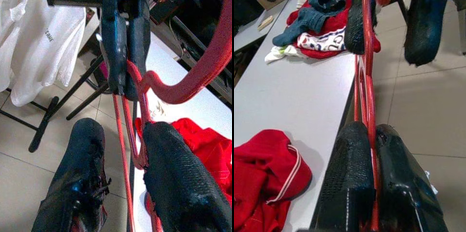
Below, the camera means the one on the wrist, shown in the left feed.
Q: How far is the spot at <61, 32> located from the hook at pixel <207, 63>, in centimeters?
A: 60.8cm
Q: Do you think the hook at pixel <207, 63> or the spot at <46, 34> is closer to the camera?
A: the hook at pixel <207, 63>
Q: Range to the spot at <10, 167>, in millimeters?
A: 859mm
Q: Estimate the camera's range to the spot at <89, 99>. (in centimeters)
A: 96.7cm
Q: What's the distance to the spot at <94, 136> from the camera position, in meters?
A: 0.087m
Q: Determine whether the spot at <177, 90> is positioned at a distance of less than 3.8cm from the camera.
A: no
